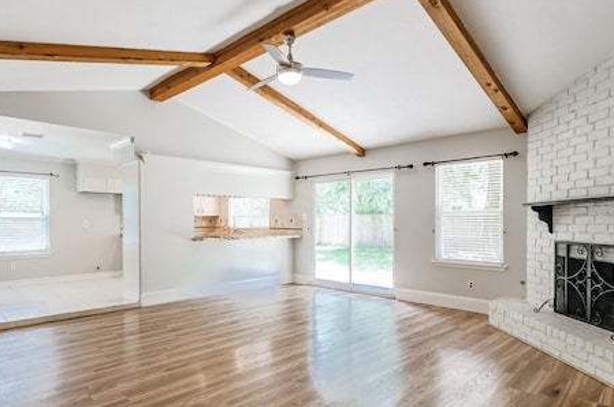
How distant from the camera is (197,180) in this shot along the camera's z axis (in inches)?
254

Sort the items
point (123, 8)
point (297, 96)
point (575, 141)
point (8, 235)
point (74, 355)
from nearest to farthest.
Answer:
point (123, 8), point (74, 355), point (575, 141), point (297, 96), point (8, 235)

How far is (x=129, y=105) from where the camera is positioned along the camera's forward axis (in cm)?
558

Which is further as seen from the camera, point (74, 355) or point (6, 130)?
point (6, 130)

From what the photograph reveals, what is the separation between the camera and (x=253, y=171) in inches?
291

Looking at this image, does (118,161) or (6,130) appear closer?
(6,130)

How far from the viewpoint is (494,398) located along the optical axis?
2.97 meters

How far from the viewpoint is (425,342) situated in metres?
4.26

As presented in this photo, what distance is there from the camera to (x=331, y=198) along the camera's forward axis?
7692mm

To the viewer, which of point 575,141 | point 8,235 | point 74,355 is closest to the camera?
point 74,355

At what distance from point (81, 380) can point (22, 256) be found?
5.24 metres

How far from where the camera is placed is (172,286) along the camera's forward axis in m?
6.00

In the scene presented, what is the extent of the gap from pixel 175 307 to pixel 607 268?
496 cm

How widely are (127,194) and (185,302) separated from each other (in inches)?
72.9

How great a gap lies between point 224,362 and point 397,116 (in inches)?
154

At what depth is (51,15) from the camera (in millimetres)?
2853

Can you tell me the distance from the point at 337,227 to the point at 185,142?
3.09m

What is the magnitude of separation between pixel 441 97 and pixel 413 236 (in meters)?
2.23

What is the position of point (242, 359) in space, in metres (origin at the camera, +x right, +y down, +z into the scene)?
(-0.58, 1.41, 3.56)

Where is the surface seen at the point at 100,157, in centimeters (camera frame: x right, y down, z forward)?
(-389, -86, 736)

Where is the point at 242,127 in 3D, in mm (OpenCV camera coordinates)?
(-1118, -1289, 6939)

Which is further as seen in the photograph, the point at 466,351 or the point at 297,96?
the point at 297,96

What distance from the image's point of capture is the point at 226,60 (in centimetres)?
434
